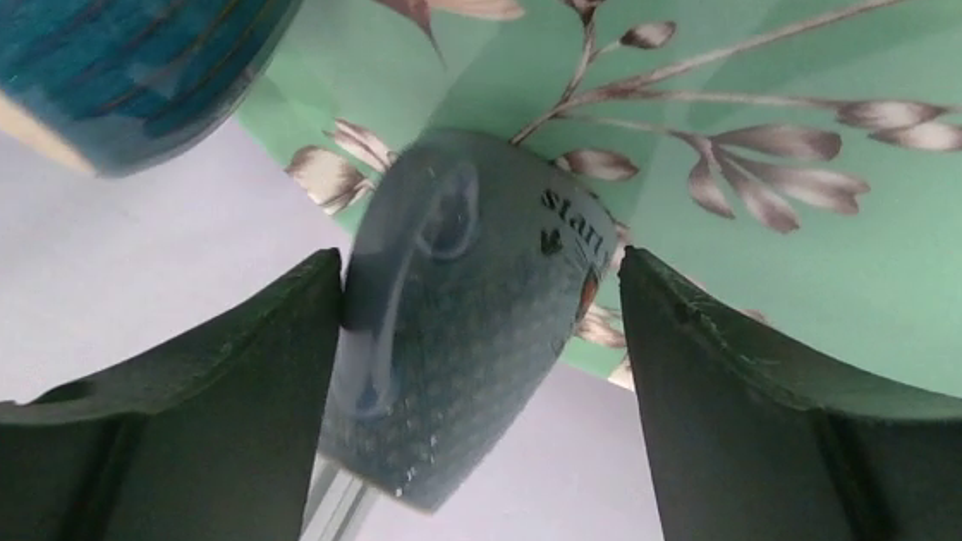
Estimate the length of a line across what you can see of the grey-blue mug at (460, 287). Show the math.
Actual span ≈ 8.7 cm
Edge pixels: (359, 477), (533, 152)
Apparent span = √((533 − 359)² + (477 − 152)²) = 369 px
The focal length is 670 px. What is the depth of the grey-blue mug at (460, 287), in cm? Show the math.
Depth = focal length × actual span ÷ apparent span = 670 × 8.7 ÷ 369 = 15.8 cm
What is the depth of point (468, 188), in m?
0.160
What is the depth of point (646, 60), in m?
0.122
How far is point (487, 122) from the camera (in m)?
0.172
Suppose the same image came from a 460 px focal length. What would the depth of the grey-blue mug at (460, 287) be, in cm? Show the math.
Depth = focal length × actual span ÷ apparent span = 460 × 8.7 ÷ 369 = 10.8 cm
